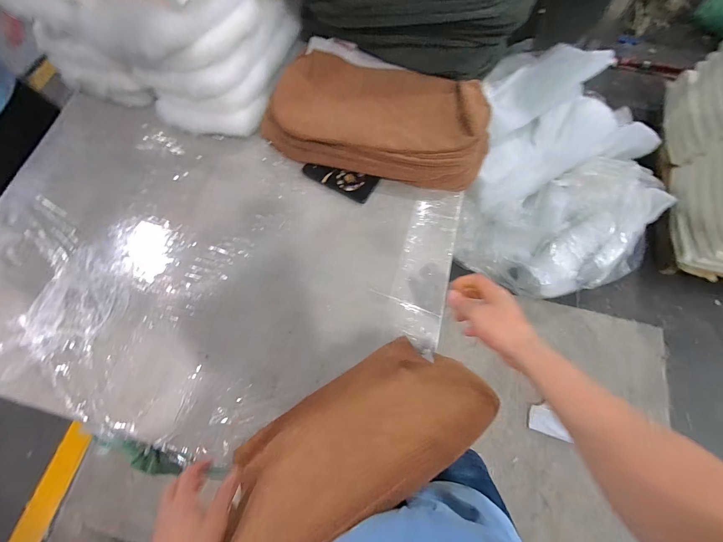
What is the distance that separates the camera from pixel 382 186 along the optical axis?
27.99 inches

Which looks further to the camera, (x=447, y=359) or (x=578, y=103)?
(x=578, y=103)

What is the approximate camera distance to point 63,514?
1134 millimetres

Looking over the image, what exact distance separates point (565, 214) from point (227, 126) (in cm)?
110.5

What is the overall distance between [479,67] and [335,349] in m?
0.728

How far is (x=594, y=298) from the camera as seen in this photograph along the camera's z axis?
1.354m

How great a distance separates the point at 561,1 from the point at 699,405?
5.293ft

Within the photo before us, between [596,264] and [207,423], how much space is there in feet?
4.325

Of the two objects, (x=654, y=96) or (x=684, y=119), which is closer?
(x=684, y=119)

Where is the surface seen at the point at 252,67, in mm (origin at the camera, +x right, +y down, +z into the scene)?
(-236, -442, 695)

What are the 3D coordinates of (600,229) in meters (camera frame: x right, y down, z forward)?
(0.849, -0.148, 1.142)

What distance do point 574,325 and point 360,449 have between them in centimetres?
126.8

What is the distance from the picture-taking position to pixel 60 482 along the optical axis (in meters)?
1.204

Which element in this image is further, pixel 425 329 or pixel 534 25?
pixel 534 25

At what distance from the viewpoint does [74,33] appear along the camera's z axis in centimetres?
57.9

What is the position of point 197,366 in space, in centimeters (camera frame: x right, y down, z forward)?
(-30.3, 17.8, 59.4)

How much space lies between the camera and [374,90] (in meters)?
0.738

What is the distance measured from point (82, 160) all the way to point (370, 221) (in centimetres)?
68.1

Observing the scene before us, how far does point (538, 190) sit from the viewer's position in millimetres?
1212

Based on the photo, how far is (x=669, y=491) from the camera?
0.875ft

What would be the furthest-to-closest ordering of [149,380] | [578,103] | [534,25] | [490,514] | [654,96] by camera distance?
[654,96]
[534,25]
[578,103]
[149,380]
[490,514]

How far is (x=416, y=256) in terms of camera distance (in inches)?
25.87

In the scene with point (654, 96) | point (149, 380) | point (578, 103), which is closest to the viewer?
point (149, 380)
